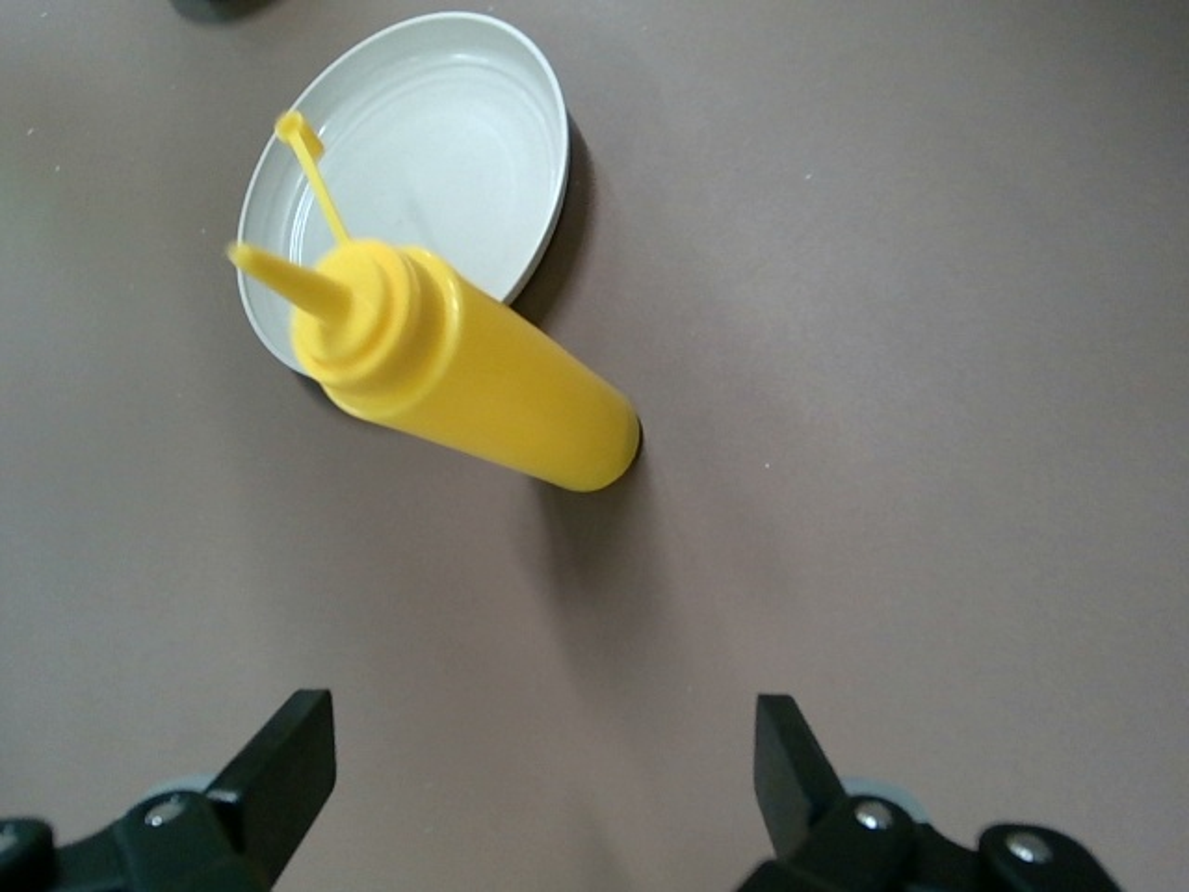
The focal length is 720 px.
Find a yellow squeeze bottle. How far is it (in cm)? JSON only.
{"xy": [418, 354], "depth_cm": 17.7}
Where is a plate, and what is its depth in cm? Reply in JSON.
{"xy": [435, 116], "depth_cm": 37.8}
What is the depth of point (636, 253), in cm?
32.2
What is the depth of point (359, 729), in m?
0.32
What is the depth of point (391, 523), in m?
0.34
